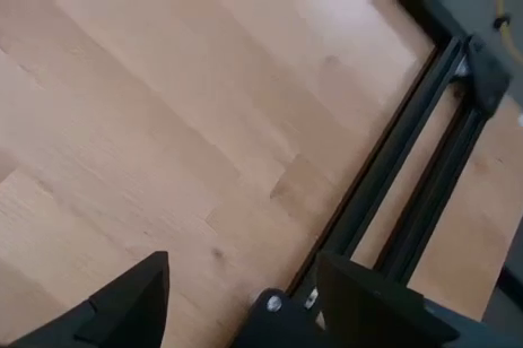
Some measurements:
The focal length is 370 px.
[INFO] forward distance from the jaw tips along the gripper's axis to the black frame rail at (377, 185): 18.7 centimeters
[INFO] lateral move to align with the black frame rail at (377, 185): 12.2 centimeters right
